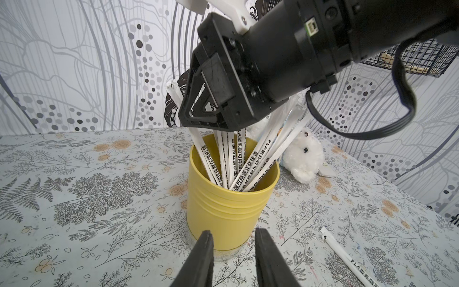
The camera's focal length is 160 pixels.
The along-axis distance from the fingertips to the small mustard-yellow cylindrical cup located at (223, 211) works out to 6 centimeters.
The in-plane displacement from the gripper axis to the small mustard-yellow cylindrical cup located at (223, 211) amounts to 1 centimeter left and 5 centimeters down.
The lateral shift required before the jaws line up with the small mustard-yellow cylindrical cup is 1 centimeter to the left.
